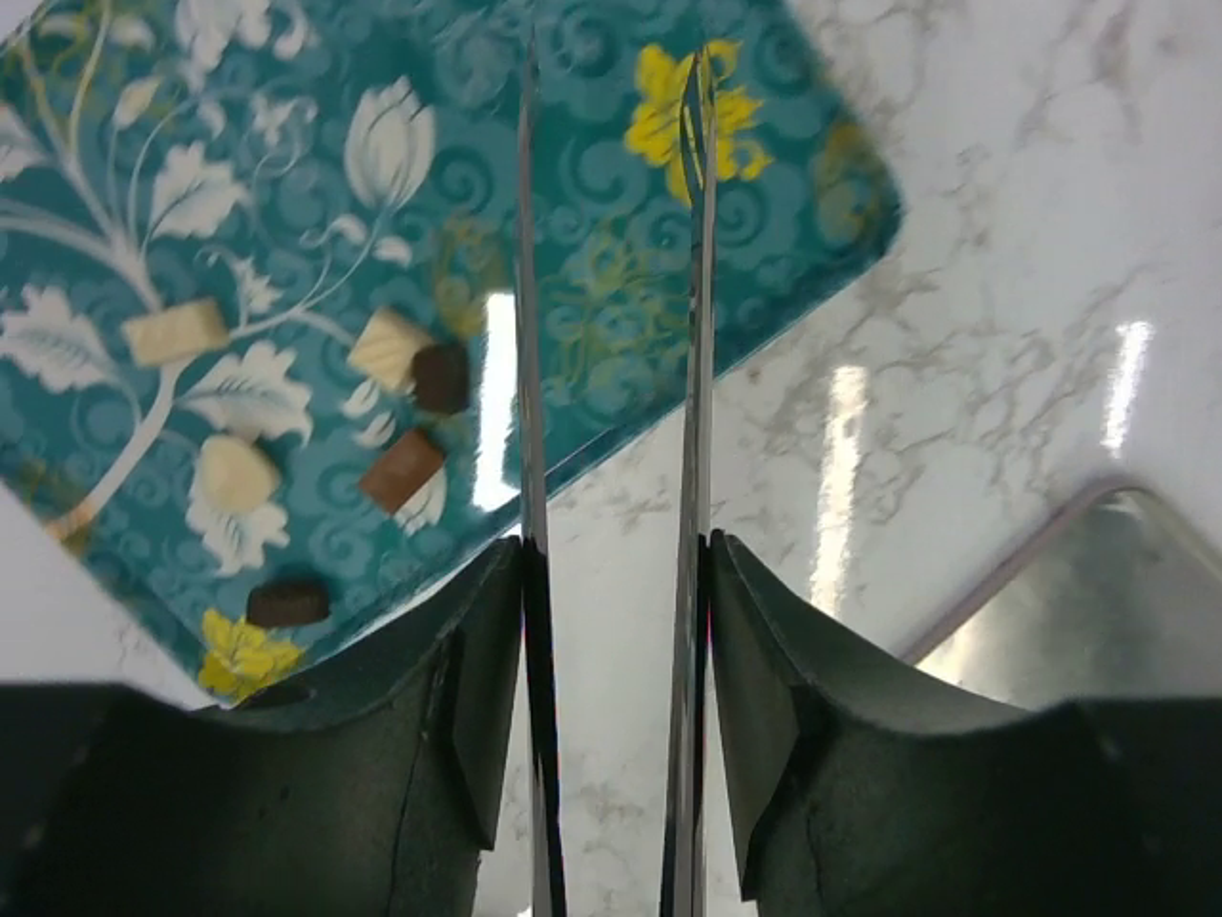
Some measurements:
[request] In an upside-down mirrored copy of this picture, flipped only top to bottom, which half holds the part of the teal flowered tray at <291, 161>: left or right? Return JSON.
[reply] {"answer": "left"}
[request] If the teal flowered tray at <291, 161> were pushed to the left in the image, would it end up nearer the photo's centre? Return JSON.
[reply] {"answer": "no"}
